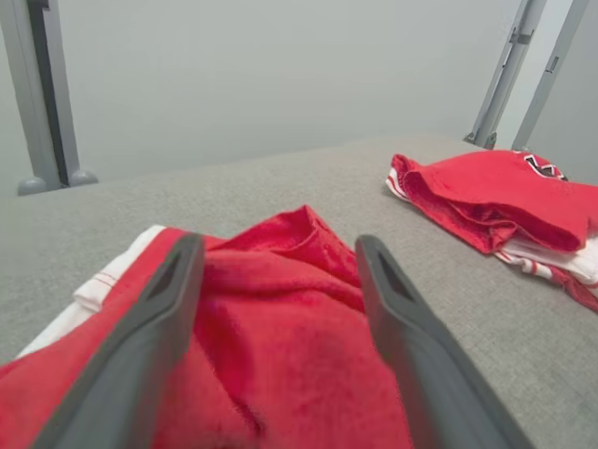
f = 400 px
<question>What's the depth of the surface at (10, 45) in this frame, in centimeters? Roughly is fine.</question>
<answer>48 cm</answer>
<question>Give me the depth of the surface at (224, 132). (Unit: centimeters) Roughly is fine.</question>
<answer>72 cm</answer>
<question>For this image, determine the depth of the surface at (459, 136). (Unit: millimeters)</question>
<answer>1134 mm</answer>
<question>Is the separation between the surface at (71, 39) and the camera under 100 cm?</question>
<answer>Yes</answer>
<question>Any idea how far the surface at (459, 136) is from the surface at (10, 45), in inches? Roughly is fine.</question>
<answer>42 in</answer>
